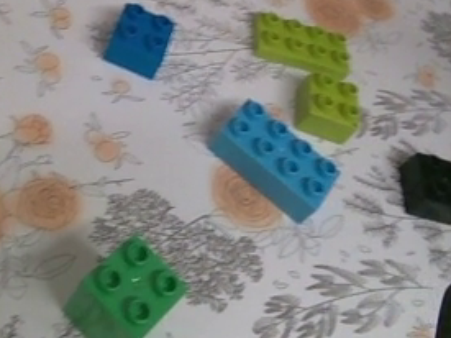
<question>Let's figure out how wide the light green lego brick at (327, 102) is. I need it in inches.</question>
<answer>1.4 in</answer>
